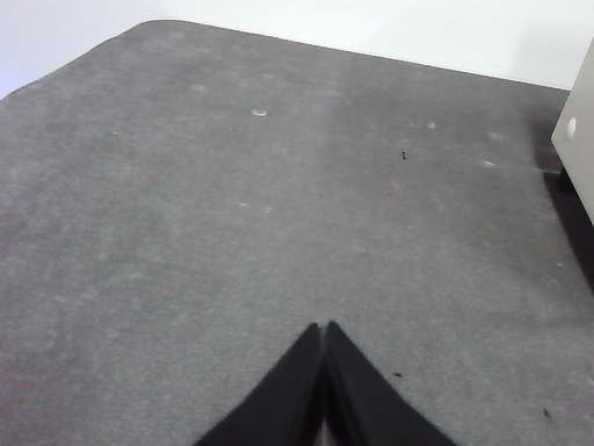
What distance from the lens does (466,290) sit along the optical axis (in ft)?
1.05

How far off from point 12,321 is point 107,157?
0.545 feet

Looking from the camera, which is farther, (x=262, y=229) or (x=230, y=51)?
(x=230, y=51)

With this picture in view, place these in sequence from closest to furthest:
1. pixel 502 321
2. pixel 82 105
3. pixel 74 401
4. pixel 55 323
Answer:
1. pixel 74 401
2. pixel 55 323
3. pixel 502 321
4. pixel 82 105

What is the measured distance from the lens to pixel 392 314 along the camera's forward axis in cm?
29.8

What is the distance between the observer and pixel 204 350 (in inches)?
10.41

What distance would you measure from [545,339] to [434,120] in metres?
0.30

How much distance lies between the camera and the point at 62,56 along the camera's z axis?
74.2 centimetres

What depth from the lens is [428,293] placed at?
31.7 cm

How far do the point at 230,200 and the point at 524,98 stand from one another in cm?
43.1

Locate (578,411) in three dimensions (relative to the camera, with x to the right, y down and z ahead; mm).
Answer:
(139, 93, 258)

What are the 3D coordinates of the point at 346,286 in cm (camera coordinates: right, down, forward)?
(2.9, 3.8, 31.4)

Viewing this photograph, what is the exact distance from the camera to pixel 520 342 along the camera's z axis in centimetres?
29.2

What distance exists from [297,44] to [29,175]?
0.42 metres

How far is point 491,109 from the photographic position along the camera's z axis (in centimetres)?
57.9

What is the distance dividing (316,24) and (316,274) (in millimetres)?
451

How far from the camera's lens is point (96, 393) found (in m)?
0.24

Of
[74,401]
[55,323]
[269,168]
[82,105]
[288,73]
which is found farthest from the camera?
[288,73]

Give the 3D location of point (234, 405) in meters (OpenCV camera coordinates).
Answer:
(-0.028, 0.082, 0.240)

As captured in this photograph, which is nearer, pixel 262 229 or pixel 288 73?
pixel 262 229

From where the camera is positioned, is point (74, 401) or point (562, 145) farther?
point (562, 145)

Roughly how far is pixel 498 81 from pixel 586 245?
1.150 ft

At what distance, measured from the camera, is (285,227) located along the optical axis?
1.167 ft
